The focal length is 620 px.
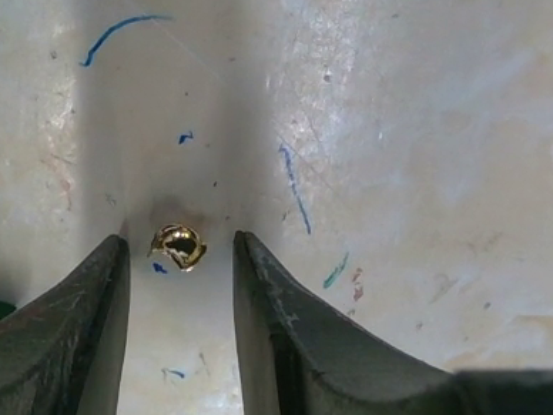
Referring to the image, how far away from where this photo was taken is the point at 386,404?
0.145 feet

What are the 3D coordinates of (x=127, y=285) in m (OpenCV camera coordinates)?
(-0.033, 0.017, 0.136)

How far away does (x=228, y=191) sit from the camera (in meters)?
0.146

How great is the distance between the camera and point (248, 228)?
15.1cm

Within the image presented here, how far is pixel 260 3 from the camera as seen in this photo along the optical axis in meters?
0.126

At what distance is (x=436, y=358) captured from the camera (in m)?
0.178

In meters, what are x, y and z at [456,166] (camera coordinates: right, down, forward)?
(0.042, -0.010, 0.151)

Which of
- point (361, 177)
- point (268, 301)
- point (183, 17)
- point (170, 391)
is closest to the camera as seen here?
point (268, 301)

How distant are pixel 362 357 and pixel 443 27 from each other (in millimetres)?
83

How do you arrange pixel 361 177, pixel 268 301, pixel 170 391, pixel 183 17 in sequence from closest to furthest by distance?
pixel 268 301, pixel 183 17, pixel 361 177, pixel 170 391

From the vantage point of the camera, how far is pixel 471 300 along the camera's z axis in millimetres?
170

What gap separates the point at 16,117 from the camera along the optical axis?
13.0 centimetres

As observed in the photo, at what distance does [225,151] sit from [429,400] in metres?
0.106

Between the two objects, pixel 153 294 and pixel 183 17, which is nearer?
pixel 183 17

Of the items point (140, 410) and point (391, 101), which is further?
point (140, 410)

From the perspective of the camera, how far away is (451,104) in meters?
0.143

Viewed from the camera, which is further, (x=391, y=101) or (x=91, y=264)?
(x=391, y=101)

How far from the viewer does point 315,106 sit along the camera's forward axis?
0.139m

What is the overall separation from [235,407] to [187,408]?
0.014 m

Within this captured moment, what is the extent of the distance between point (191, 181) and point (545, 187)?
0.085 meters

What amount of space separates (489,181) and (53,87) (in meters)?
0.104

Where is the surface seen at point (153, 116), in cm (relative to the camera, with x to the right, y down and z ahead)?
(-2.8, -2.0, 13.4)

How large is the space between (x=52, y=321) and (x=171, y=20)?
6.8cm
